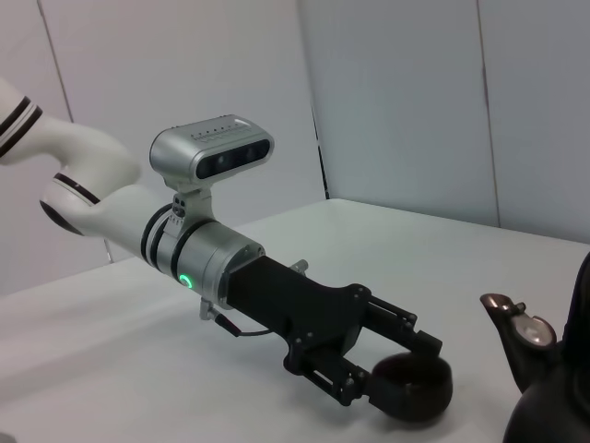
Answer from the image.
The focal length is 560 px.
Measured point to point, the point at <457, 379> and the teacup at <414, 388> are 6.9 centimeters apart.
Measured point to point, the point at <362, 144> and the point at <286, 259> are 27.3 centimeters apart.
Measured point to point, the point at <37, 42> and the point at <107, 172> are 40.7 centimeters apart.
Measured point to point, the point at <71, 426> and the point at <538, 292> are 41.7 centimeters apart.
